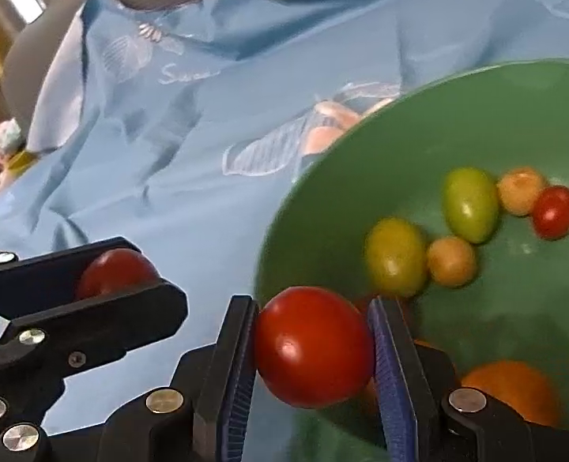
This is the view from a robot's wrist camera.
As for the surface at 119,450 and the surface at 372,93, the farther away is the surface at 372,93.
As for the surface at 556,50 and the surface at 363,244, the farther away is the surface at 556,50.
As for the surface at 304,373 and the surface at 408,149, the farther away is the surface at 408,149.
